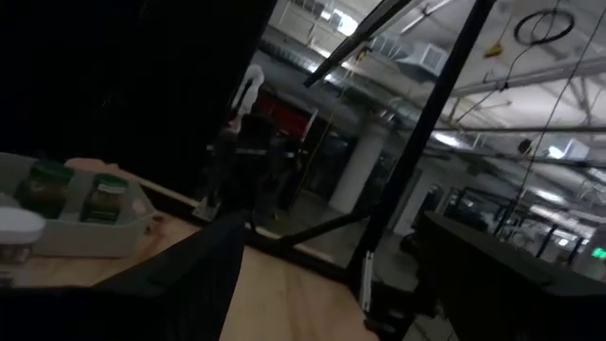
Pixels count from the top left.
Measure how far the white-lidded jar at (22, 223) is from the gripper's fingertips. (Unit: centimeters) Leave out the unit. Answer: 29.8
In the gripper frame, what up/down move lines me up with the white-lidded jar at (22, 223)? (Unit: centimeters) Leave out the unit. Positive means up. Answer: -7.5
